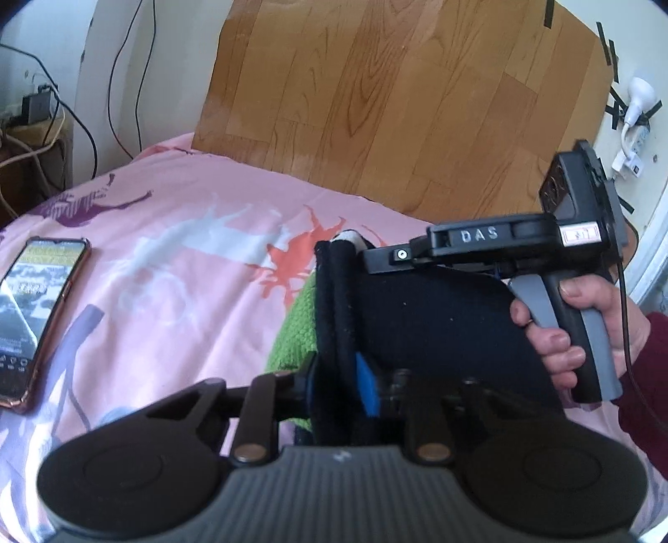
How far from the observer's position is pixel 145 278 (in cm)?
20.2

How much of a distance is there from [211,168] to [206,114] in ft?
0.450

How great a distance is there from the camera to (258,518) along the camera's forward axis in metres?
0.039

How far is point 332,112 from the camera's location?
46.6cm

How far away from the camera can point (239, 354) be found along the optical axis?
7.25 inches

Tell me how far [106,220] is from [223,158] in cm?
29.2

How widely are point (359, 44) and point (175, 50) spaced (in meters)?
0.333

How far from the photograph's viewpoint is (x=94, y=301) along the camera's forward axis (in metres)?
0.165

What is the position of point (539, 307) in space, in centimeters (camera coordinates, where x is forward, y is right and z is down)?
(15.3, 11.5, 1.2)

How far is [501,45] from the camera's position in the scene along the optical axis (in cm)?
36.4

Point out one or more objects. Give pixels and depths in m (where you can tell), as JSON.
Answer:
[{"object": "phone", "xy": [38, 318]}, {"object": "dark garment", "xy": [418, 326]}, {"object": "pink bedsheet", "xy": [188, 259], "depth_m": 0.237}]

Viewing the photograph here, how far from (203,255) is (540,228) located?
0.245 metres

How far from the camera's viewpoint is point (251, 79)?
43.0 cm

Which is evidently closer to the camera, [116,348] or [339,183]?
[116,348]

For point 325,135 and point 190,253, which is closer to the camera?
point 190,253

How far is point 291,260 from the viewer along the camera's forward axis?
28.6 cm

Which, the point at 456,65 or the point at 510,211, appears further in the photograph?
the point at 510,211

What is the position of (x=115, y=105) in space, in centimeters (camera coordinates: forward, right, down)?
(39.9, -42.7, -34.6)
